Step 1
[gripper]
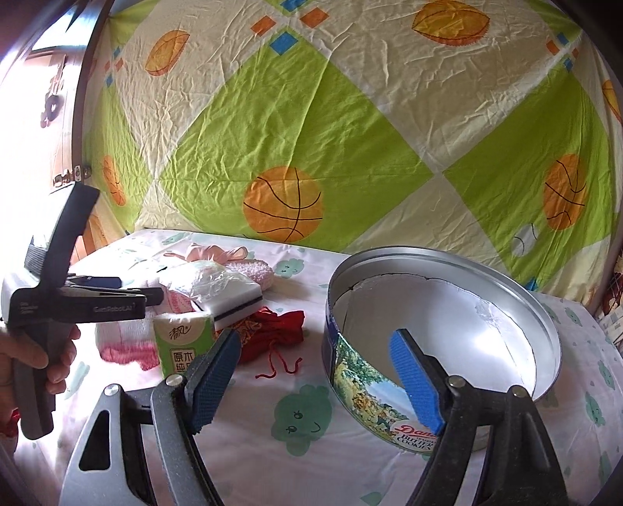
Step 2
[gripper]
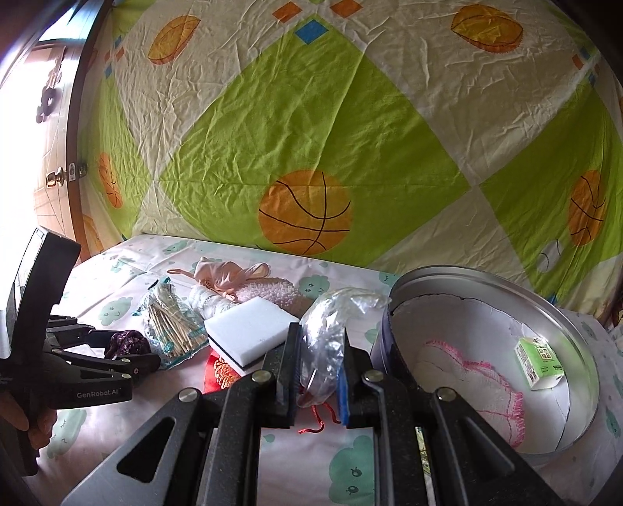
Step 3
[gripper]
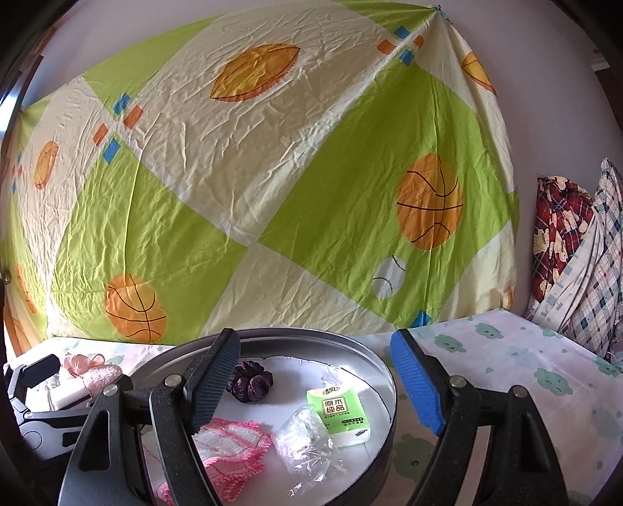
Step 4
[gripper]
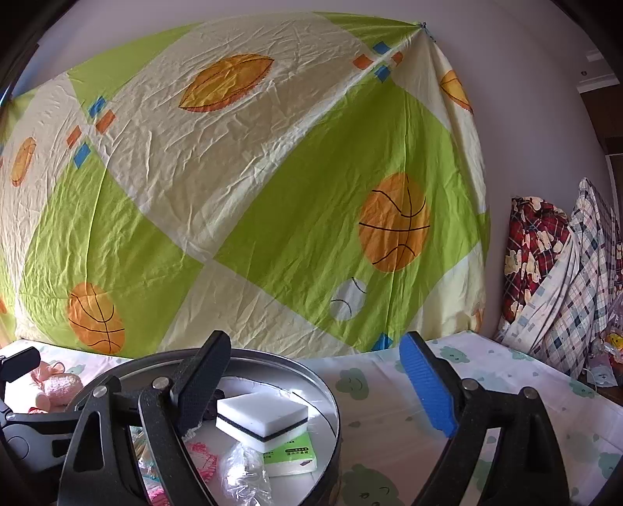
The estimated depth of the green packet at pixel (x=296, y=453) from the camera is 15.0 cm.
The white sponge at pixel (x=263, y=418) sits 14.3 cm from the camera.
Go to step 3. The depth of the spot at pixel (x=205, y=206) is 32.0 cm.
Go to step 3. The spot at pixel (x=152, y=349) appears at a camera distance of 36.4 cm.
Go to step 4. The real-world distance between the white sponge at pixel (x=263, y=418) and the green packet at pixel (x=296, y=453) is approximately 4.8 cm.
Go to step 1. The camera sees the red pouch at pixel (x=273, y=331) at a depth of 22.3 cm.
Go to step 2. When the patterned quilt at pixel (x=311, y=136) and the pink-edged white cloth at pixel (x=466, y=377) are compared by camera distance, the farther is the patterned quilt.
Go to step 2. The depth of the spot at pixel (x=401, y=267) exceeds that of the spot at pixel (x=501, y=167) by 13.9 cm.
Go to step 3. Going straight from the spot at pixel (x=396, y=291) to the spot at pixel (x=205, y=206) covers 33.4 cm.
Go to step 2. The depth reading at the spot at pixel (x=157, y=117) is 32.1 cm.
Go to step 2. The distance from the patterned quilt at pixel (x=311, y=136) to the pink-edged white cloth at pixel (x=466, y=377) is 33.6 cm.
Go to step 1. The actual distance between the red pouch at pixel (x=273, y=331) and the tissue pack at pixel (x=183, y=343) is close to 9.0 cm.
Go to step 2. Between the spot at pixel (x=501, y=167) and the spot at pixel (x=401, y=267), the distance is 24.2 cm.
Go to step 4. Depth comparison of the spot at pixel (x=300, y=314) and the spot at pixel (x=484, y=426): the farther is the spot at pixel (x=300, y=314).
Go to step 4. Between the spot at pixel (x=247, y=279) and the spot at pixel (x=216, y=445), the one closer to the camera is the spot at pixel (x=216, y=445).
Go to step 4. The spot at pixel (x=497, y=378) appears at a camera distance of 24.4 cm.
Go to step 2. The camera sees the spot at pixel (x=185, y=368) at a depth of 18.6 cm.
